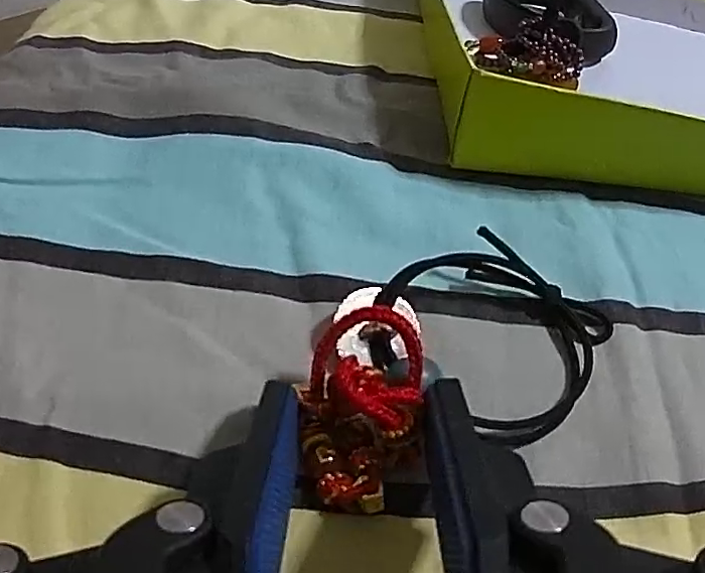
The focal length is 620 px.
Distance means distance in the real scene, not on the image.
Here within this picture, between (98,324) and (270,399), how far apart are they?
0.053 metres

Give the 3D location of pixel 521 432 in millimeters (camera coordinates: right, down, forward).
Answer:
(37, 33, 131)

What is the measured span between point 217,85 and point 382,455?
136 mm

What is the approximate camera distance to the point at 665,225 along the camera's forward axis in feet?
0.591

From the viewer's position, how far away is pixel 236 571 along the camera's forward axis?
72 mm

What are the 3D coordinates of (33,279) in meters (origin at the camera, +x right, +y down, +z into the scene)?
(-0.080, -0.001, 0.141)

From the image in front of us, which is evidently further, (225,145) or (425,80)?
(425,80)

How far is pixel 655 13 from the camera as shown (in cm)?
28.1

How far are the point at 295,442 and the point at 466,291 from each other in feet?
0.211

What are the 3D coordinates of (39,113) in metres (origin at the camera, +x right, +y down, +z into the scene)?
(-0.103, -0.055, 0.178)

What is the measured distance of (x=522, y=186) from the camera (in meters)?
0.182

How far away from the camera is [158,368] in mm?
132

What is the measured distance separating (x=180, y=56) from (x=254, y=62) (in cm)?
2.7

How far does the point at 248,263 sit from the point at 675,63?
23.0 centimetres

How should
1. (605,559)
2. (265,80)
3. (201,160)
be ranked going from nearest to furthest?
(605,559) < (201,160) < (265,80)

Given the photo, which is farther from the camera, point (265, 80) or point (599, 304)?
point (265, 80)

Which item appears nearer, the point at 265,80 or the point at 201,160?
the point at 201,160

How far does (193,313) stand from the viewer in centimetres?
14.2

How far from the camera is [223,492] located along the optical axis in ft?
0.282

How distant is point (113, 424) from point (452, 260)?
3.54 inches

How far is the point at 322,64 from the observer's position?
0.694 ft

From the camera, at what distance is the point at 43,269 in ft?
0.469

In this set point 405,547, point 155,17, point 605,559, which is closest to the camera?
point 605,559
